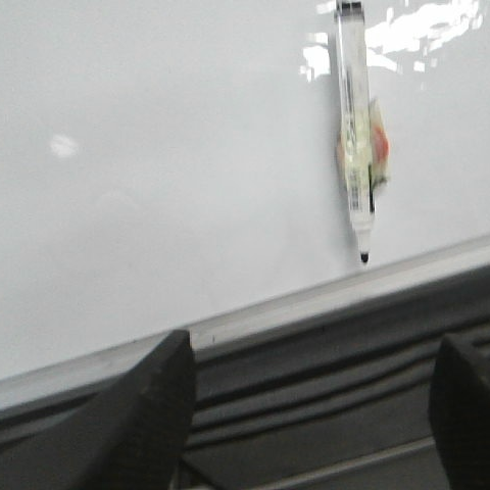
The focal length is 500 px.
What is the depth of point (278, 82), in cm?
28.9
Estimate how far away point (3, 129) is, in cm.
28.7
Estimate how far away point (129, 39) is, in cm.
27.9
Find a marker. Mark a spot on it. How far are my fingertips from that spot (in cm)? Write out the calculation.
Where the fingertips would meet: at (313, 367), depth ≈ 11.6 cm
Marker: at (349, 14), depth ≈ 25.7 cm
Ahead = object depth - fingertip depth = 25.7 - 11.6 = 14.1 cm
Right of the fingertips ≈ 1.8 cm
Down from the fingertips ≈ -13.9 cm
Straight-line distance = √(ahead² + right² + down²) = √(14.1² + 1.8² + (-13.9)²) = 19.9 cm
